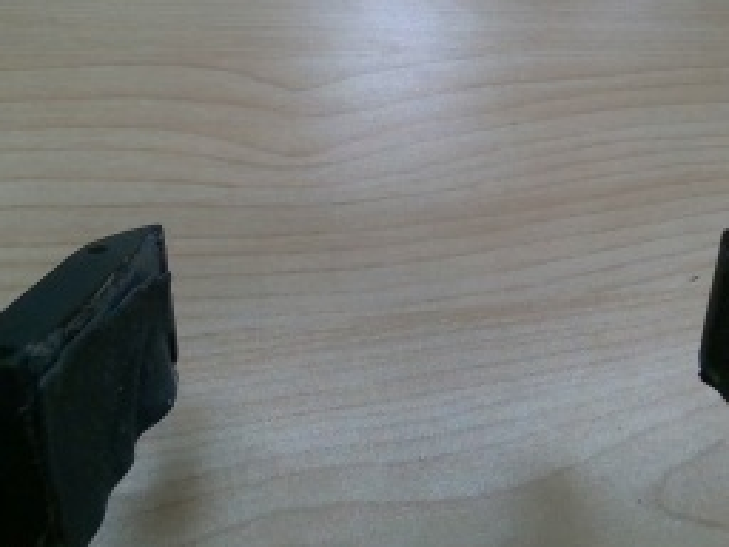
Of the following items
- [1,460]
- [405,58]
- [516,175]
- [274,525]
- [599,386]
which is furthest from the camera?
[405,58]

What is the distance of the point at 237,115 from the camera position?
0.159m

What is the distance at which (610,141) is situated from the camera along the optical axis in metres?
0.169

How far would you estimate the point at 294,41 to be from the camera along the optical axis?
0.588 ft

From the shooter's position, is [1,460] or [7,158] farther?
[7,158]

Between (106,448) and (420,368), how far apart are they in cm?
6.4

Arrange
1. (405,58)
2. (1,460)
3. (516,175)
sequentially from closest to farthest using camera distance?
(1,460) → (516,175) → (405,58)

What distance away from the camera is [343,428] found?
0.115 metres

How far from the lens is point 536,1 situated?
207mm

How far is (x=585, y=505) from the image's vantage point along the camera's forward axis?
0.366 ft

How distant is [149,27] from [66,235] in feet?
0.249

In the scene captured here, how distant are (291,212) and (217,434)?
53 mm

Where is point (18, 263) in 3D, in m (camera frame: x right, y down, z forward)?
(-0.071, -0.002, 0.128)

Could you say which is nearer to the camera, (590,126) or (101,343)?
(101,343)

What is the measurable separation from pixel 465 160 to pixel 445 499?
85mm

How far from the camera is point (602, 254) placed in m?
0.145

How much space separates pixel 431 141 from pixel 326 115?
29mm

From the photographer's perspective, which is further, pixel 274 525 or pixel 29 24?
pixel 29 24

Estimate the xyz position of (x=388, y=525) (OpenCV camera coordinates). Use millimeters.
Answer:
(4, 43, 107)

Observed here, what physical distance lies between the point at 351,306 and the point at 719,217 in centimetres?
10.0

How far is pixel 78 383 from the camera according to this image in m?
0.070

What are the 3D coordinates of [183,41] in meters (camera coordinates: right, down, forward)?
(-0.051, -0.066, 0.174)

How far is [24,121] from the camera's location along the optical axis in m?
0.150
